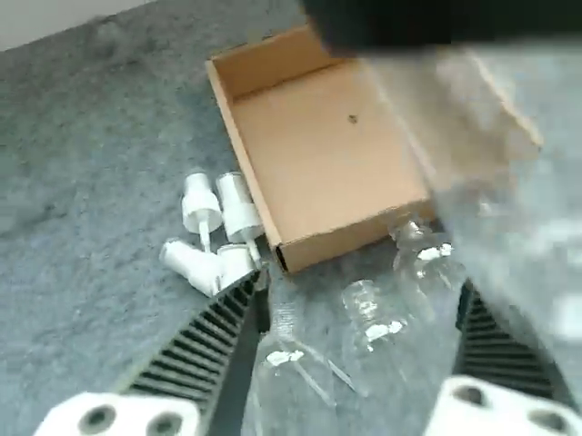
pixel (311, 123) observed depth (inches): 11.3
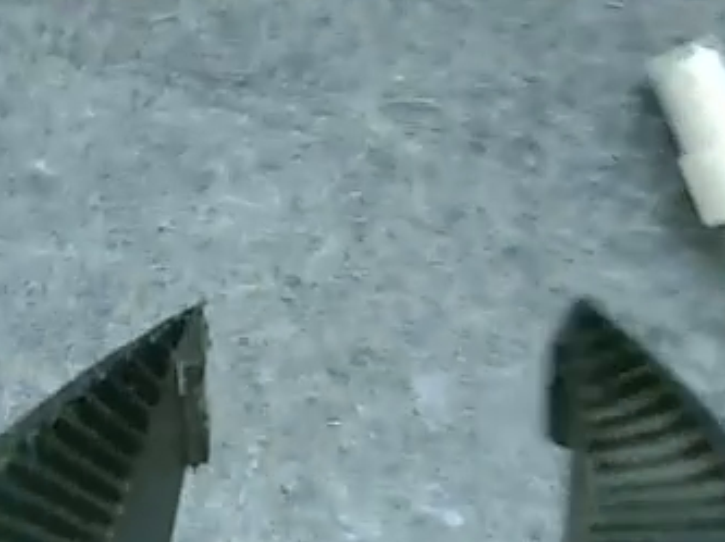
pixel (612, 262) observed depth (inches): 9.7
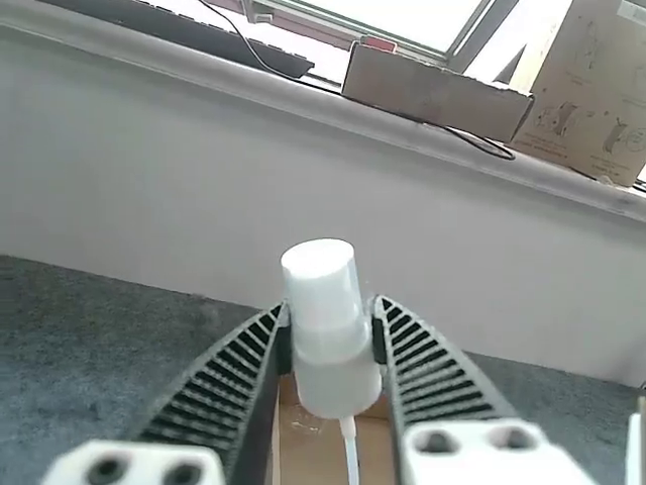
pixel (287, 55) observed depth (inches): 18.1
